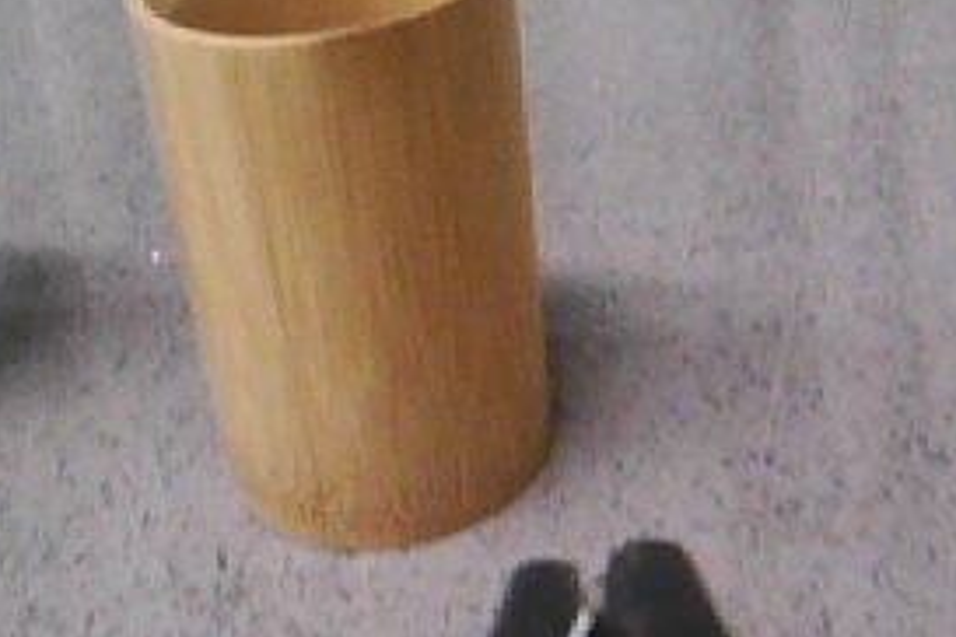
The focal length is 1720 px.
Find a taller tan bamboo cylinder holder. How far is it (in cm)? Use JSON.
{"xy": [330, 43], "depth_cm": 32.8}
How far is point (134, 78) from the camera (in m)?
0.621
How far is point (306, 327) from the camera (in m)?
0.363
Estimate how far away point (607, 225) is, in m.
0.514
